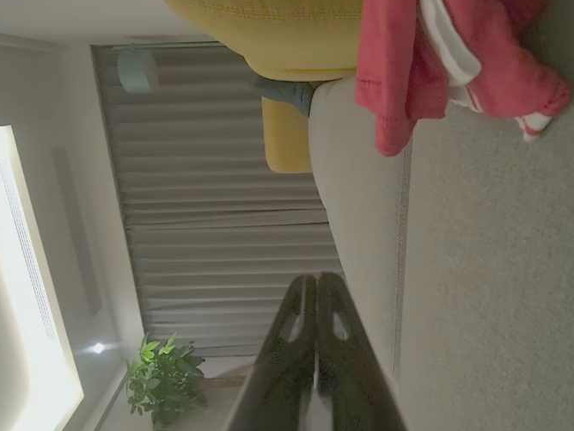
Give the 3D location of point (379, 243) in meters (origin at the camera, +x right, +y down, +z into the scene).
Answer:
(0.155, 0.048, 0.700)

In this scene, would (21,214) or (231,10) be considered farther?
(21,214)

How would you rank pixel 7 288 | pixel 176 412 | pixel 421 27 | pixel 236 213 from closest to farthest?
pixel 421 27, pixel 7 288, pixel 176 412, pixel 236 213

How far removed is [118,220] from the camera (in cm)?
396.5

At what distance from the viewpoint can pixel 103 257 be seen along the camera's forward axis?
4.034 m

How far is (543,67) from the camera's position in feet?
0.532

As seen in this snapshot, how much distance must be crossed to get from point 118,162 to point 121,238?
0.699 meters

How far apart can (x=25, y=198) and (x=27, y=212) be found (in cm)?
9.2

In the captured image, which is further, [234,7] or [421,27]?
[234,7]

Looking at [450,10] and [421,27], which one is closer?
[450,10]

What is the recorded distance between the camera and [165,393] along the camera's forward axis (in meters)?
3.464

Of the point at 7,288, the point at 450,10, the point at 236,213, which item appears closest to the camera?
the point at 450,10

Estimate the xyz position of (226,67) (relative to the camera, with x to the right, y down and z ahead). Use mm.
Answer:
(-515, -1269, 3808)

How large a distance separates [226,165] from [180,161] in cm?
41.4

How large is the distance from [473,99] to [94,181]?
161.19 inches

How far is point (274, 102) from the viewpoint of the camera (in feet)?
9.402

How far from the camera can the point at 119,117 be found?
12.840 ft

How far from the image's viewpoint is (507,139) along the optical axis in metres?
0.210

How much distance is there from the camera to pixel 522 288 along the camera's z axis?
0.196m

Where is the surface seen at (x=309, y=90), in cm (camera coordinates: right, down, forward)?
(13.4, -70.6, 247.2)

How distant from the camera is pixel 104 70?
381.3 centimetres

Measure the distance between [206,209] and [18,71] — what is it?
5.793 feet

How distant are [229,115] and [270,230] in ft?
3.691
